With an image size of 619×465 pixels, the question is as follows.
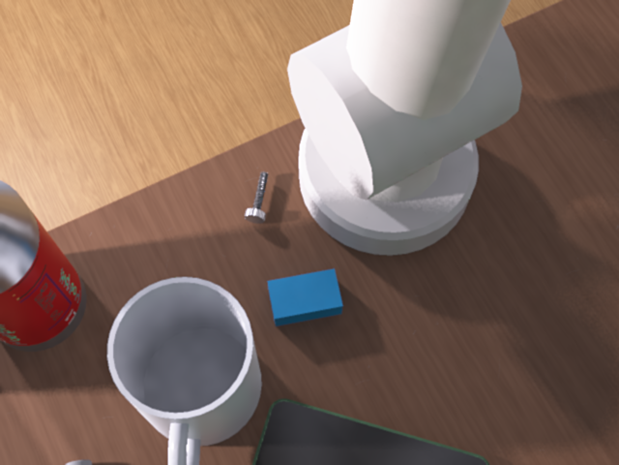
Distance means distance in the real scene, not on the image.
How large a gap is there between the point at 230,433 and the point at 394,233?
166 millimetres

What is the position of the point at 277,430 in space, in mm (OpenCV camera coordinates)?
(-20, 125, 521)

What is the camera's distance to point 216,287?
465mm

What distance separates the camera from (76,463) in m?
0.51

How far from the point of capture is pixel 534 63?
63.8 cm

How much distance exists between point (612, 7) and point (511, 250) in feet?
0.76

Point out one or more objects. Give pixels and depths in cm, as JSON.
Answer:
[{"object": "bolt", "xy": [258, 201], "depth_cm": 58.1}]

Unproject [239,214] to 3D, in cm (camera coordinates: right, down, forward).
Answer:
(-5.0, -1.3, 58.8)

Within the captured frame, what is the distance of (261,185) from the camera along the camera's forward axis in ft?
1.92

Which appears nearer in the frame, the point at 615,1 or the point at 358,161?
the point at 358,161

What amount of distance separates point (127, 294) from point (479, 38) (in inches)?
11.91

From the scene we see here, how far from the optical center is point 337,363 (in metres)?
0.55

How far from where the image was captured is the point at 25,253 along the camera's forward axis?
0.45 meters

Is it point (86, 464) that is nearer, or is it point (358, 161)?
point (358, 161)

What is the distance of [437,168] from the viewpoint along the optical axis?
0.54 metres

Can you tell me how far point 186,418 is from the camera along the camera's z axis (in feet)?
1.43

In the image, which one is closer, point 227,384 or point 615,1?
point 227,384

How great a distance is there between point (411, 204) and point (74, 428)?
263 mm
